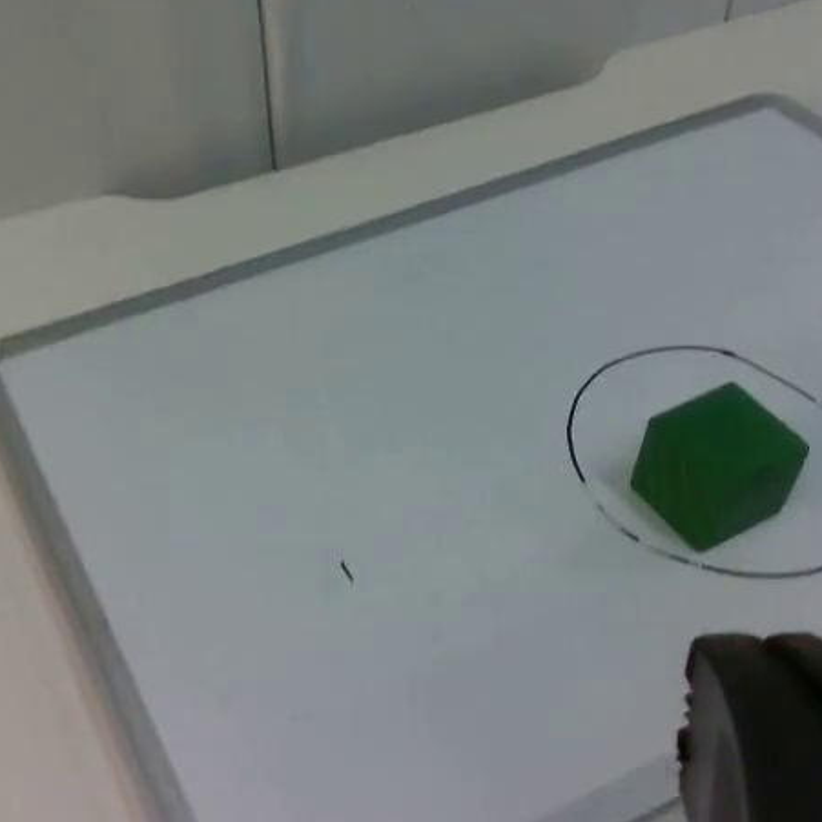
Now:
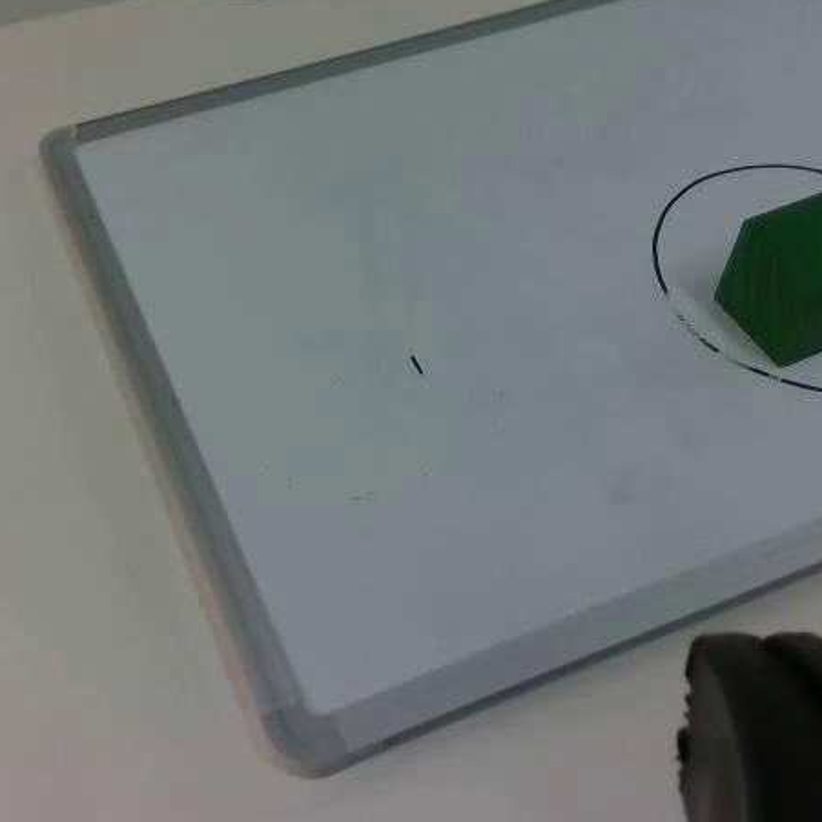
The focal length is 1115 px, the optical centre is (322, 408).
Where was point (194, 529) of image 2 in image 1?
[129, 769]
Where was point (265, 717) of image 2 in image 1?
out of view
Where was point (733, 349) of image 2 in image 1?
[653, 536]
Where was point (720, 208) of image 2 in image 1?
[629, 393]
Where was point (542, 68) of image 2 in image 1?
[450, 260]
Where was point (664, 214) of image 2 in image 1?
[576, 401]
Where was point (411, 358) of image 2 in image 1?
[340, 564]
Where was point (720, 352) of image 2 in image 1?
[641, 541]
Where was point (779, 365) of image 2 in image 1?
[698, 550]
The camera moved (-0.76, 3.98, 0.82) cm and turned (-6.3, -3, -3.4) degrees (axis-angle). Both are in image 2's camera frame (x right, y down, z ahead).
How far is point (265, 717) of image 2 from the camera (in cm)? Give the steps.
Same point in image 1: out of view, so can't triangulate
Estimated depth ≈ 39.9 cm
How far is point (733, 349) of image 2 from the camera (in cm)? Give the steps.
Same point in image 1: (653, 536)
Lens distortion: small
With the camera's turn undone = (653, 536) rotated by (6.3, 3, 3.4) degrees = (710, 435)
Disparity in y = 435 − 349 = 86 px
Pixels from centre = 435 − 408 = 27 px
Depth = (focal length × move down − pixels from centre × move ahead) / disparity = (1115 × 3.98 − 27 × 0.82) / 86 = (4437.7 − 22.14) / 86 = 4415.56 / 86 = 51.3 cm
